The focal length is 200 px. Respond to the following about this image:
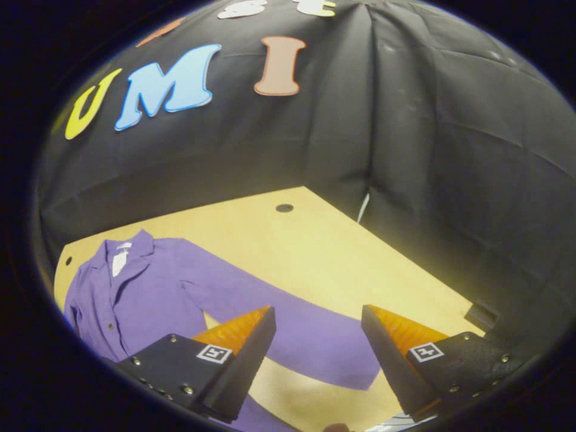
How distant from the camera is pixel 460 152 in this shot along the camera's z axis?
350mm

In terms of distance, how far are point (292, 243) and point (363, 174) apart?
442mm

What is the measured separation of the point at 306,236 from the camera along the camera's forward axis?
44.0cm

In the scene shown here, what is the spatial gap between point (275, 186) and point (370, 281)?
484 millimetres

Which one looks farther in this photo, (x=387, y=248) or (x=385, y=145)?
(x=385, y=145)

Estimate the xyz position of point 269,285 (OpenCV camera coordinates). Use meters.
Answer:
(-0.036, 0.136, 0.313)

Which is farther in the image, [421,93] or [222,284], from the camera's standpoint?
[421,93]

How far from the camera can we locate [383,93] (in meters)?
0.482

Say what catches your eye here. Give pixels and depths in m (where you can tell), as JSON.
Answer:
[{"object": "purple button-up shirt", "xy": [140, 288]}, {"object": "wooden table", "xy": [320, 252], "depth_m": 0.388}]

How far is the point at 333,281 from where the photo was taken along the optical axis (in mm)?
317

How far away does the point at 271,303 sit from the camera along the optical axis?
27.8 centimetres

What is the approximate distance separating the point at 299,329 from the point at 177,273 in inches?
10.37

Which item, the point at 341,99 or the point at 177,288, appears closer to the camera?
the point at 177,288

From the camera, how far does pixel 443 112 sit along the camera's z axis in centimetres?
34.5

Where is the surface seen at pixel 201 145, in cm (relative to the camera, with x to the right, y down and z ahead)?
(-27.1, -24.0, 51.1)

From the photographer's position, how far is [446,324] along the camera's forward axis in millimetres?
188

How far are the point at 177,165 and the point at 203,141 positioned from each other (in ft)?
0.376

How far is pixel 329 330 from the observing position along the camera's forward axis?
0.228 meters
